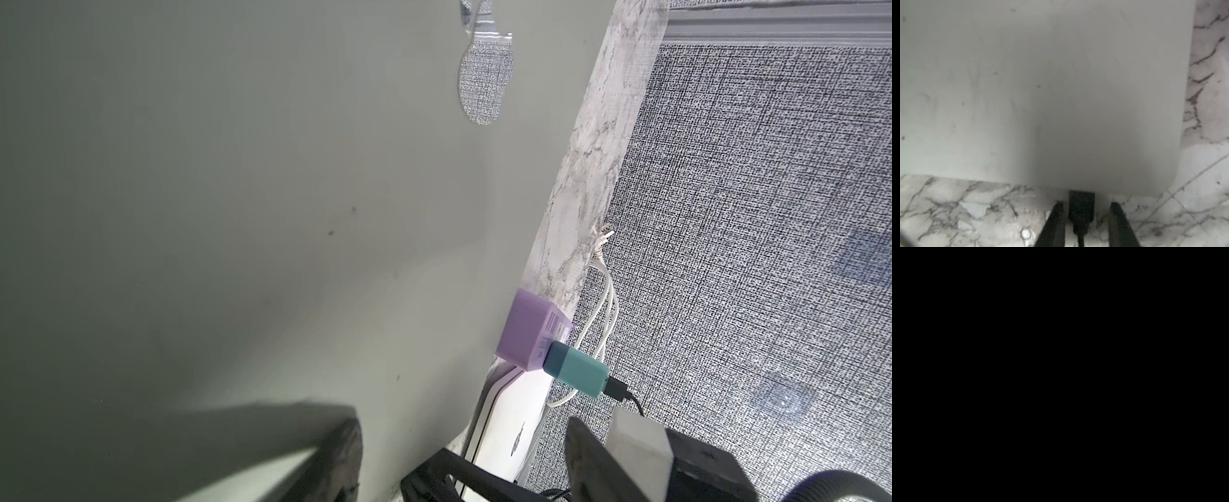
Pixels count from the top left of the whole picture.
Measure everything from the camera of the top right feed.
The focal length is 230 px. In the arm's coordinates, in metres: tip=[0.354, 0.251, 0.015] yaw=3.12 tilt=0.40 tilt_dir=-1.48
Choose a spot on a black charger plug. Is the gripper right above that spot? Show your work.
Black charger plug: at (1081, 213)
Spot straight below the gripper: (1089, 220)
Error right in the image ≈ -0.003 m
Error up in the image ≈ 0.006 m
Image right, in the arm's axes = (cos(yaw), sin(yaw)) = (cos(3.12), sin(3.12)) = (-1.000, 0.022)
Image up, in the arm's axes = (-sin(yaw), cos(yaw)) = (-0.022, -1.000)
Move = error right · image right + error up · image up = -0.003 · (-1.000, 0.022) + 0.006 · (-0.022, -1.000) = (0.003, -0.006) m
Target = tip + move = (0.354, 0.251) + (0.003, -0.006) = (0.357, 0.245) m
Distance to move = √(0.003² + (-0.006)²) = 0.007 m
Lined up (within 0.02 m)? 0.007 < 0.02, so yes
